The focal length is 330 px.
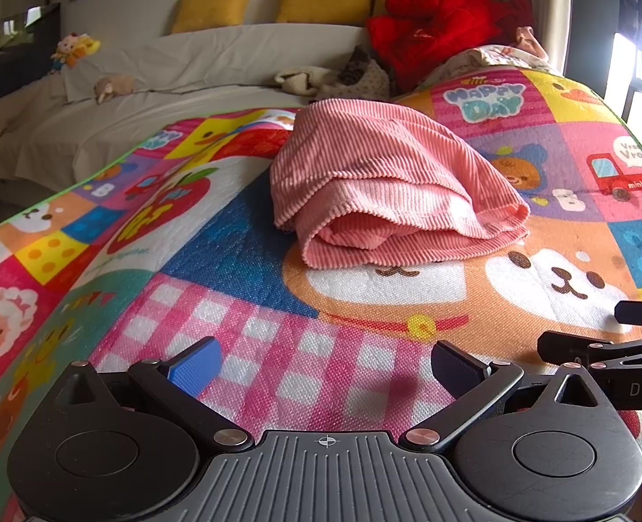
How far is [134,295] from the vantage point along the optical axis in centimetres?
17.5

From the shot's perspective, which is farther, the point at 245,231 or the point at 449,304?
the point at 245,231

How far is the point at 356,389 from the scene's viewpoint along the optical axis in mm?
142

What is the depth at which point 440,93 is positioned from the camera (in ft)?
1.58

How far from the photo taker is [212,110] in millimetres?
810

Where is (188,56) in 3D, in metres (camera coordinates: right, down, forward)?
(-0.576, -0.883, 1.130)

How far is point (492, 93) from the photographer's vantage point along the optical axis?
432 mm

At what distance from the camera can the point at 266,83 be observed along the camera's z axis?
108.8 centimetres

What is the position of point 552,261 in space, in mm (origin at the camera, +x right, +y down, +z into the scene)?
(199, 0, 230)

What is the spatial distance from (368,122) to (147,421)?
0.827 feet

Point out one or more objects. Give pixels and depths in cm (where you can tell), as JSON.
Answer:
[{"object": "colourful cartoon play mat", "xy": [247, 324], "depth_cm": 16.8}, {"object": "window", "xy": [639, 76]}, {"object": "red garment", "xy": [438, 28], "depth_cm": 75.5}, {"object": "pink ribbed garment", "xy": [386, 185], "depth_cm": 20.6}, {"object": "beige sheet", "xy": [185, 84], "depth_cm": 117.0}]

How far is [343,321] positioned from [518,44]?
38.17 inches

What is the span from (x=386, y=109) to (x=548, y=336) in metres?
0.24

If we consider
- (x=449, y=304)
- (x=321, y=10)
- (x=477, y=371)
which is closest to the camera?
(x=477, y=371)

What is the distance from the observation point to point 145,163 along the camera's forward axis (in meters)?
0.60

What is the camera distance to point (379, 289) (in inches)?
7.66

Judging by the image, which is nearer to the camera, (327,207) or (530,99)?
(327,207)

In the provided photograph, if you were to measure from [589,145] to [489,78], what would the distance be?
0.23 metres
